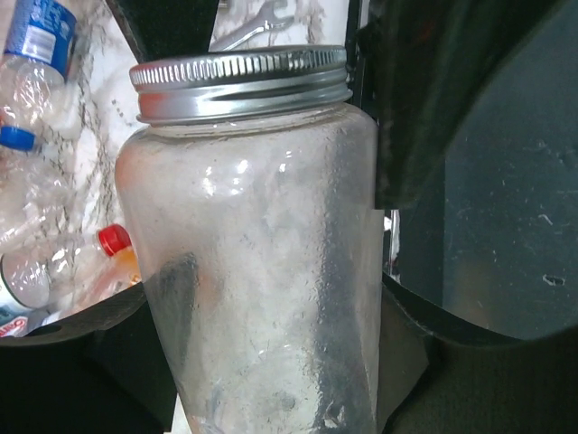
**Question:** Work out how far the point at column 0, row 292 is from the camera's viewpoint.
Options: 14.9 centimetres | 67.7 centimetres | 31.8 centimetres | 144.1 centimetres
**Answer:** 31.8 centimetres

**Question:** Has the point at column 528, row 127 got more than 100 centimetres of space between it and the camera?
Options: No | Yes
**Answer:** No

**Question:** At what distance from the camera does the point at column 102, row 205 appear?
Options: 40.1 centimetres | 24.3 centimetres
**Answer:** 40.1 centimetres

